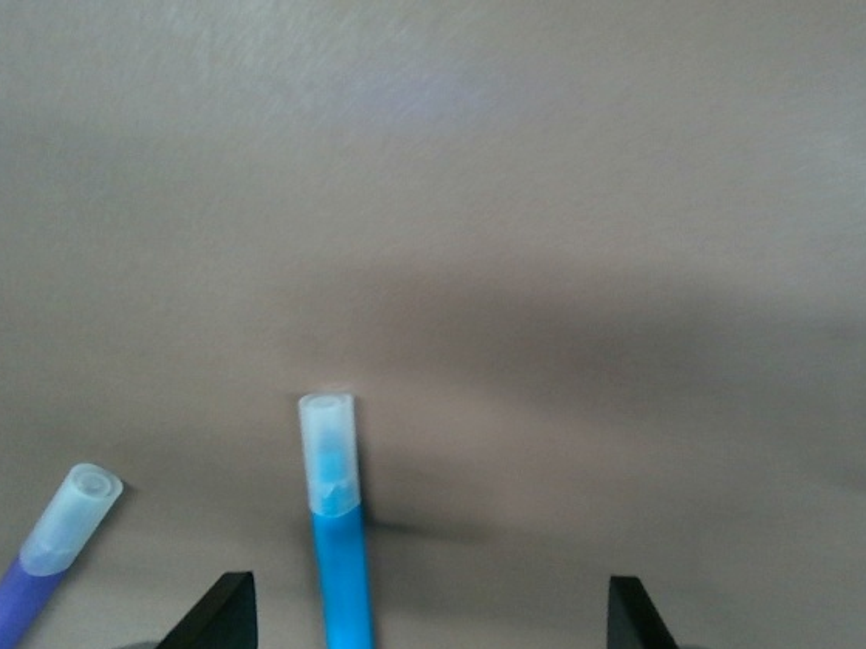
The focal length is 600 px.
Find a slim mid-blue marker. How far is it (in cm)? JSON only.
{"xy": [328, 447], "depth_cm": 18.0}
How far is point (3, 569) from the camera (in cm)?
19.9
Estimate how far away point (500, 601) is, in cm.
20.5
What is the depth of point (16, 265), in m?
0.169
